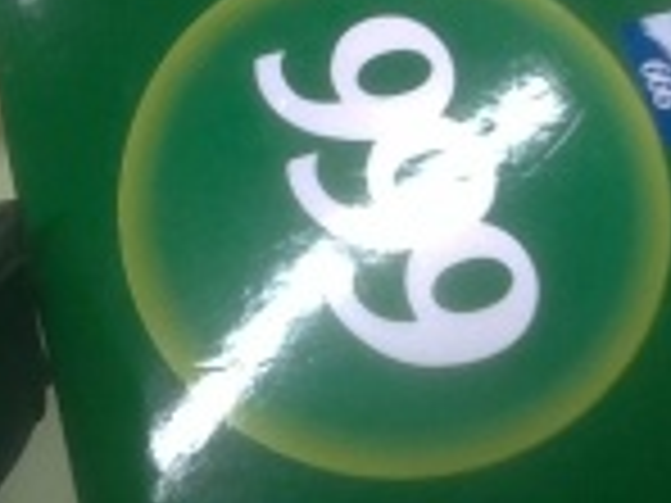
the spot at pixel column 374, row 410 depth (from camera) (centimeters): 10
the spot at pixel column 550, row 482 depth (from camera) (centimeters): 9
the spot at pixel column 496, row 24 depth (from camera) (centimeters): 11
